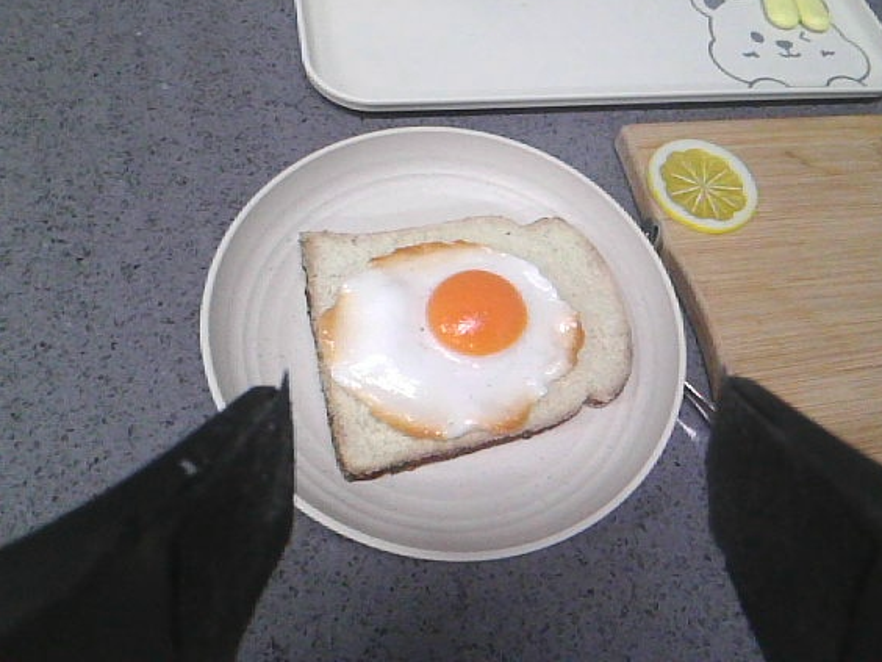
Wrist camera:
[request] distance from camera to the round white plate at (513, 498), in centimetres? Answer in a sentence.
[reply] In this image, the depth of the round white plate at (513, 498) is roughly 29.7 cm.
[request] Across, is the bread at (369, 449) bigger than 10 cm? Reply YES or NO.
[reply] YES
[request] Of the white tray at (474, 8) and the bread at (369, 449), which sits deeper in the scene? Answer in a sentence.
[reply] Between the white tray at (474, 8) and the bread at (369, 449), the object deeper in the scene is the white tray.
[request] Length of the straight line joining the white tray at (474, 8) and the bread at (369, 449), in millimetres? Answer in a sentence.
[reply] The estimated distance from the bread at (369, 449) to the white tray at (474, 8) is 284 mm.
